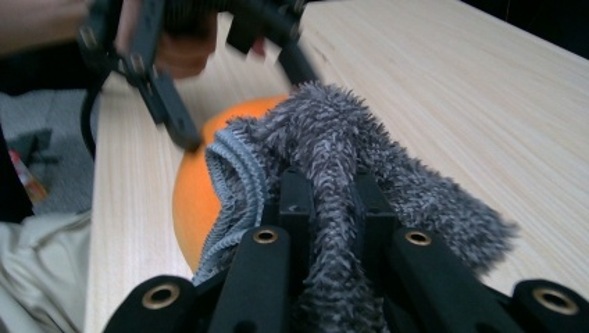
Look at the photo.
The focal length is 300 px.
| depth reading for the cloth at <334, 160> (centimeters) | 9.5 |
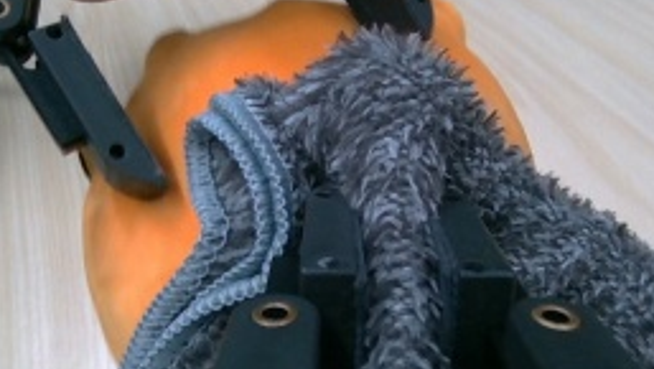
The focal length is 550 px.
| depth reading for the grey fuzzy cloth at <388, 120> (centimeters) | 10.8 |
